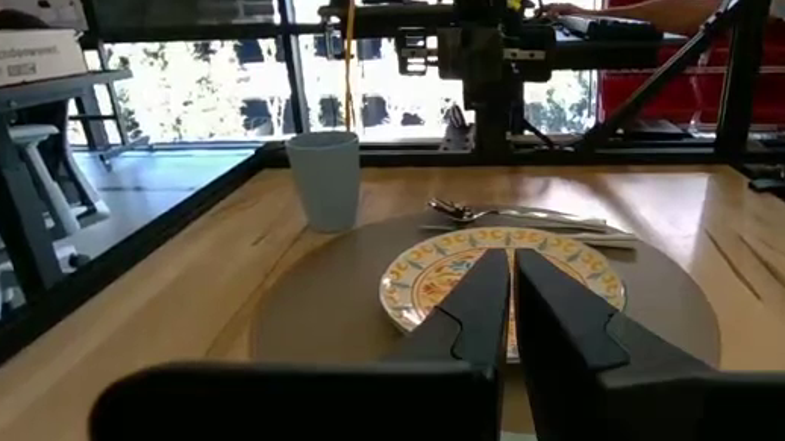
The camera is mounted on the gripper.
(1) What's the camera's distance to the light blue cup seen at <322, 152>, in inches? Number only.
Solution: 20.6
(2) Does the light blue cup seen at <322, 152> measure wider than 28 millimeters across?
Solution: yes
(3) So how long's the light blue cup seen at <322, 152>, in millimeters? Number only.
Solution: 124
